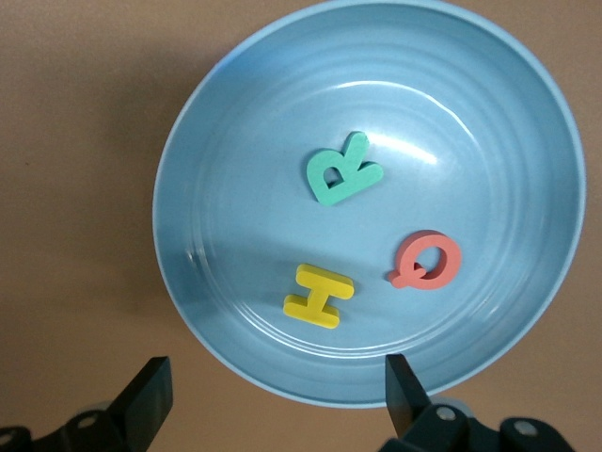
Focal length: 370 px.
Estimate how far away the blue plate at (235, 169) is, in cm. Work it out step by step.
Actual size ≈ 19.4 cm
Edge pixels: (214, 356), (523, 47)
Size in pixels = √((523 − 214)² + (356 − 47)²) = 437 px
Depth = focal length × actual size / size in pixels = 370 × 19.4 / 437 = 16.4 cm
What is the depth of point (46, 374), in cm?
21.6
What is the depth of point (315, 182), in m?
0.171
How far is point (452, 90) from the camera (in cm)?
16.4
